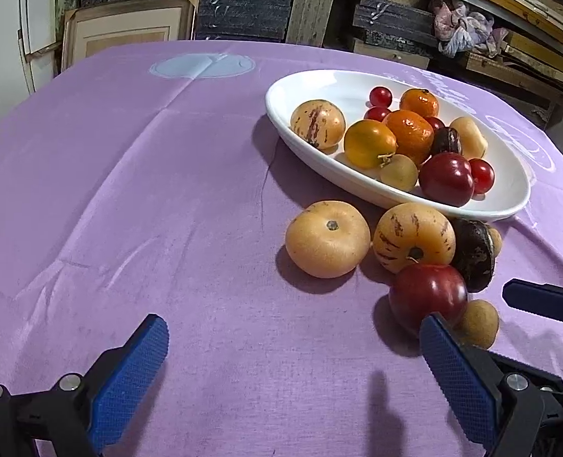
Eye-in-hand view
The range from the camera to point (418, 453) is 10.5cm.
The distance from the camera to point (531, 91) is 104.0cm.
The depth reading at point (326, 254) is 15.2cm.
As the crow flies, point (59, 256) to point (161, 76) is 32.5cm.
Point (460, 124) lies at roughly 25.4cm from the camera.
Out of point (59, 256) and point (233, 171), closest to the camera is point (59, 256).
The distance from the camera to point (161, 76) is 38.4cm.
